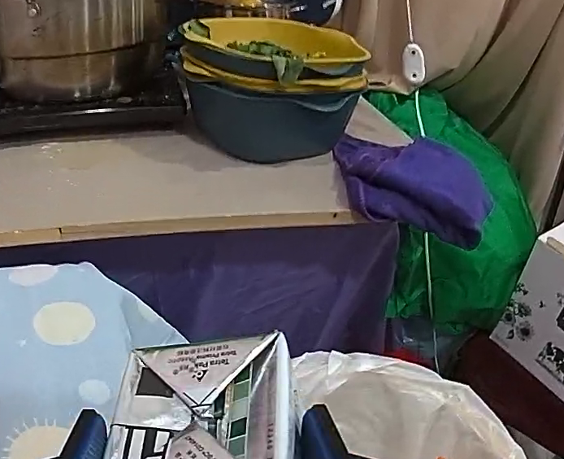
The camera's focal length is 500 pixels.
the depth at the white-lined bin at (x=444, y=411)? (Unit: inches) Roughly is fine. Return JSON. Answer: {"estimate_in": 13}
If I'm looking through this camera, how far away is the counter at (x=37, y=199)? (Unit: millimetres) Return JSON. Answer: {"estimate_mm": 477}
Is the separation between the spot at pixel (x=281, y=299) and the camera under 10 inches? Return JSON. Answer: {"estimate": false}
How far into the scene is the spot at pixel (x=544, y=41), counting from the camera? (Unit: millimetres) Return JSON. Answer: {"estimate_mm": 893}
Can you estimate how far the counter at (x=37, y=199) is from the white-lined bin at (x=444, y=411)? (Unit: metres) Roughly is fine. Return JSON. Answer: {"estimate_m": 0.43}
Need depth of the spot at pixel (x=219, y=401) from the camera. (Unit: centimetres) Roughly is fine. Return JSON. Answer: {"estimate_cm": 10}
